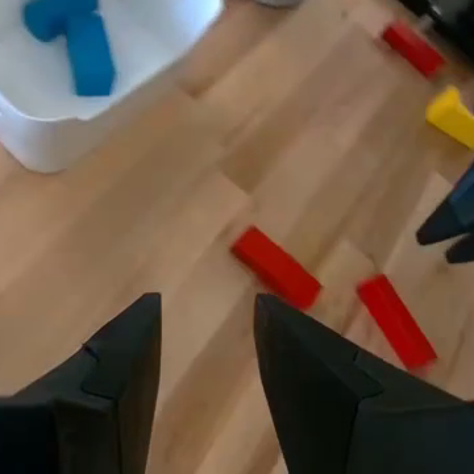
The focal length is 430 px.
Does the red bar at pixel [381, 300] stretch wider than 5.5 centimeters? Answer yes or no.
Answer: No.
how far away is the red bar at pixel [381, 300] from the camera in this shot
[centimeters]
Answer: 35.0 centimeters, roughly.
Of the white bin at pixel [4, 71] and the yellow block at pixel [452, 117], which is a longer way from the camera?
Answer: The yellow block is the more distant one.
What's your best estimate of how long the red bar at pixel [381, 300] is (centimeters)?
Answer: It's about 7.6 centimeters long.
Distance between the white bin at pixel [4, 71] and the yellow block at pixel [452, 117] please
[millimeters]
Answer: About 444 millimeters, straight-line.
